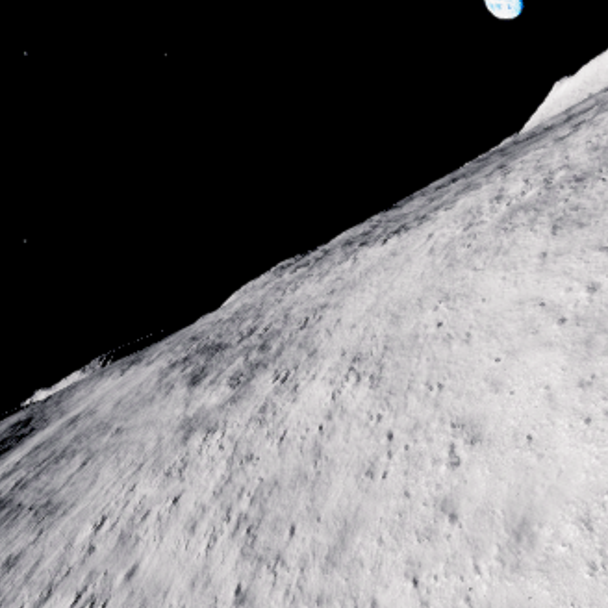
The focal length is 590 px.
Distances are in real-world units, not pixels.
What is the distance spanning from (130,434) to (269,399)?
15.0 meters

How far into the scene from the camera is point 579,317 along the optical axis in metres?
12.0

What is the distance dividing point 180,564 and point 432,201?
5254 cm

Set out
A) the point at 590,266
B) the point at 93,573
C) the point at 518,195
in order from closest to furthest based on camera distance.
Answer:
the point at 590,266 → the point at 93,573 → the point at 518,195

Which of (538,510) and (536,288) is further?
(536,288)

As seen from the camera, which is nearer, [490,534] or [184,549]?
[490,534]

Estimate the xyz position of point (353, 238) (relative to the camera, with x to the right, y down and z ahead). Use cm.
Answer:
(645, -881, 7788)

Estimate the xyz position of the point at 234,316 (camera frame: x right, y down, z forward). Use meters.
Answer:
(-7.73, 1.21, 65.92)

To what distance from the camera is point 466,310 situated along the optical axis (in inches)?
677

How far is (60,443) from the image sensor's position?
1888 inches

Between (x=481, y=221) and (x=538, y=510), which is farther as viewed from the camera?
(x=481, y=221)

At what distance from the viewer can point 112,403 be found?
5367 centimetres

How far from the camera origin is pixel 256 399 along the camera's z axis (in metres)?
25.0

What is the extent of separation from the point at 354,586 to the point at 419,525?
1.51m

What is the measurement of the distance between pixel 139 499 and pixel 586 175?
19988 mm

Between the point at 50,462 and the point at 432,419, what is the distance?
3658 centimetres

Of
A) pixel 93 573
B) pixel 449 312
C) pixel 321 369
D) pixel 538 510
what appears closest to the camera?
pixel 538 510

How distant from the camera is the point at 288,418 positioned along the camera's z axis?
66.3 ft

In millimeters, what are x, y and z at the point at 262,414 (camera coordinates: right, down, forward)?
(-1576, 4091, 22552)

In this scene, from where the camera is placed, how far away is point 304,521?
1351 centimetres

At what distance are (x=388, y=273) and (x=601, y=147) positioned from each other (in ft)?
38.9

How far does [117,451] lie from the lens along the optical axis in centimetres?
3311

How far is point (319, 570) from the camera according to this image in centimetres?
1158
